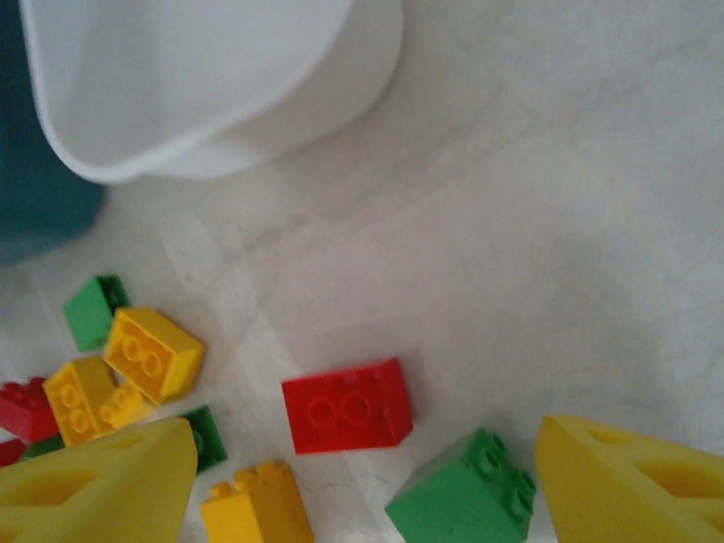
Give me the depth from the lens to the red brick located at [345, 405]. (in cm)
Around 17.8 cm.

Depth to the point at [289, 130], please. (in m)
I'd estimate 0.183 m.

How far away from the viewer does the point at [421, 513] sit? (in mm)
The point at [421, 513] sits about 155 mm away.

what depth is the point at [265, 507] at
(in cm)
19.3 cm.

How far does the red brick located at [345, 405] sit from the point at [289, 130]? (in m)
Approximately 0.114 m.

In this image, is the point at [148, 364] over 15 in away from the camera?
no

